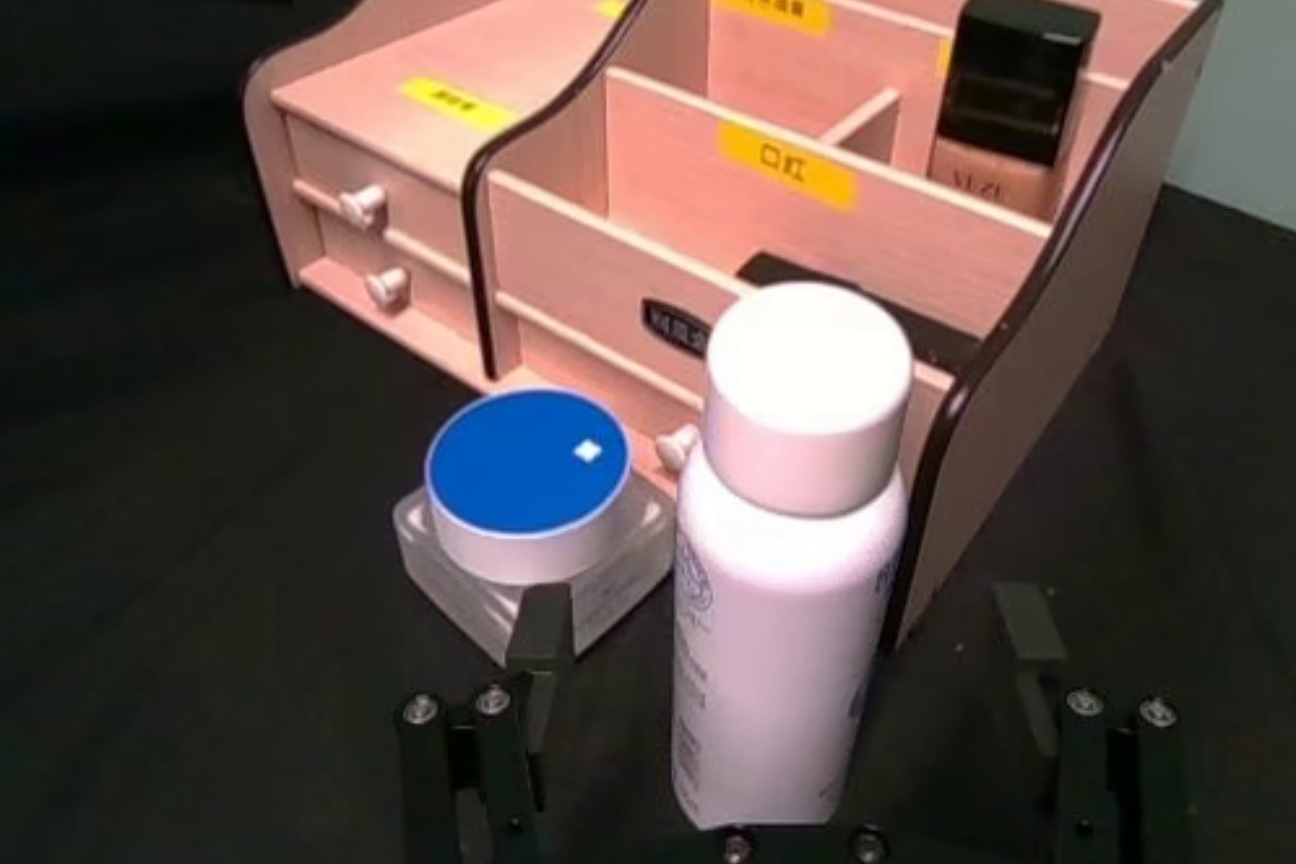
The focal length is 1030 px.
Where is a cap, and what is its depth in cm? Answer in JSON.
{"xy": [805, 357], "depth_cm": 17.0}
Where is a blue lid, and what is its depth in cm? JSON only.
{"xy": [526, 461], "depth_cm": 26.9}
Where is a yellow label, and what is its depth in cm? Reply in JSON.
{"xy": [776, 160], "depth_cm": 31.8}
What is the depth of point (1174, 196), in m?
0.498
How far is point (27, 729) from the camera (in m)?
0.261
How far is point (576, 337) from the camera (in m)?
0.328
